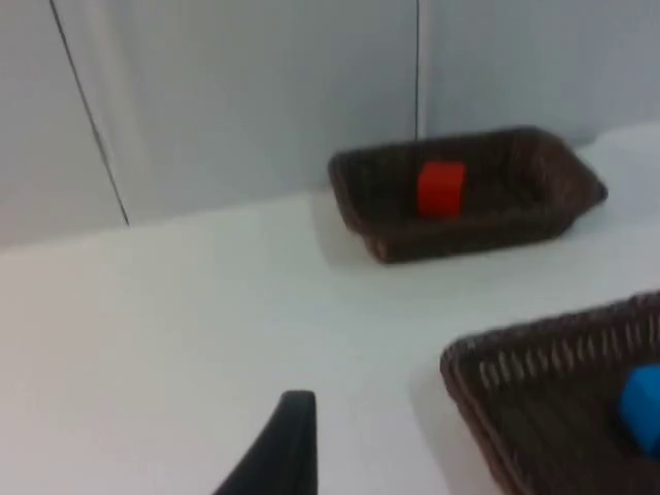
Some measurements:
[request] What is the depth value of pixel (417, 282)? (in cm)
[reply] 69.7 cm
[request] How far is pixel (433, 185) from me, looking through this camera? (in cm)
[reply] 73.2 cm
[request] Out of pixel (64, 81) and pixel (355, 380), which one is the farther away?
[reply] pixel (64, 81)
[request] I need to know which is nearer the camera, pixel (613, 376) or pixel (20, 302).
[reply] pixel (613, 376)
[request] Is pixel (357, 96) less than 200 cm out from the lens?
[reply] yep
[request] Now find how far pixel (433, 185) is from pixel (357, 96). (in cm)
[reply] 16.2 cm
